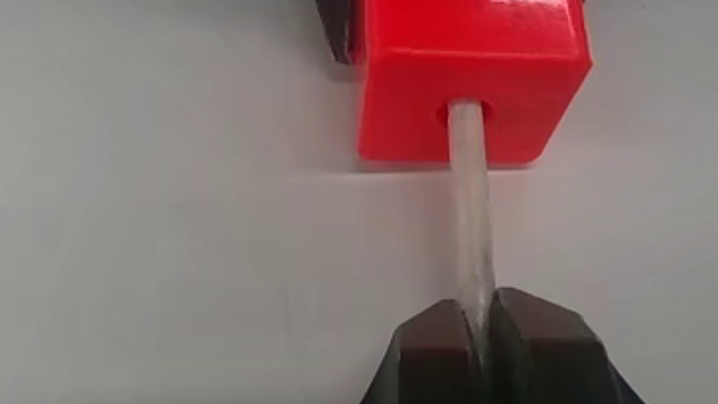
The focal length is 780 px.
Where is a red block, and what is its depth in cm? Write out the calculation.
Location: (470, 4)
Endpoints: (360, 19), (582, 22)
Apparent span = √((582 − 360)² + (22 − 19)²) = 222 px
Real span ≈ 2.9 cm
Depth = focal length × real span / apparent span = 780 × 2.9 / 222 = 10.2 cm
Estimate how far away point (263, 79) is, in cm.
13.0
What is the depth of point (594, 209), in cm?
12.6
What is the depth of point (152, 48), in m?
0.130
